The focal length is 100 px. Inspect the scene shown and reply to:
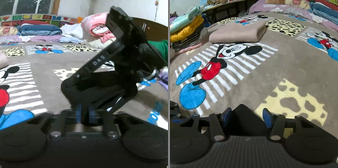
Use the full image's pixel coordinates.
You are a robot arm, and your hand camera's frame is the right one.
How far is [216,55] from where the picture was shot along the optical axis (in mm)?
333

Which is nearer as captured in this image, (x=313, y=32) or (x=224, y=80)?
(x=224, y=80)

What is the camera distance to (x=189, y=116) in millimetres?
183

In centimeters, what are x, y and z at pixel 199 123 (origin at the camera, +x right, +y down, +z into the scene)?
(-4.9, 3.5, 7.1)

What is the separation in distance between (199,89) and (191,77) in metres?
0.078

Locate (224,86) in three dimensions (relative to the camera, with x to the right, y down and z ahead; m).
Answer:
(-0.072, 0.006, 0.230)

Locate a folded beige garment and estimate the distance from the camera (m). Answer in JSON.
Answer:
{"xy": [238, 32], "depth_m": 0.354}

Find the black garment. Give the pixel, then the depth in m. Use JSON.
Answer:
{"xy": [243, 116], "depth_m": 0.151}

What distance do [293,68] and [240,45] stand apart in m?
0.220

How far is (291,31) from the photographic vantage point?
1.382ft

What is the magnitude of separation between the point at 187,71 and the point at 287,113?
354 millimetres

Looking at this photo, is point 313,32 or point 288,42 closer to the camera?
point 288,42

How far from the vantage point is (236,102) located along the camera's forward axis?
0.202 meters

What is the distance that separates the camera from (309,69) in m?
0.244

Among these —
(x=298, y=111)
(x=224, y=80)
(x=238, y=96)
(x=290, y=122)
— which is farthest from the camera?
(x=224, y=80)

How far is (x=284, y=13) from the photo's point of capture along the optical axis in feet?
2.484

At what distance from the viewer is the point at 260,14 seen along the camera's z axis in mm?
765

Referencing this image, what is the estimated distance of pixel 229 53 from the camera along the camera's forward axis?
32.7cm

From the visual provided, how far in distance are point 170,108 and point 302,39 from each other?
513 millimetres
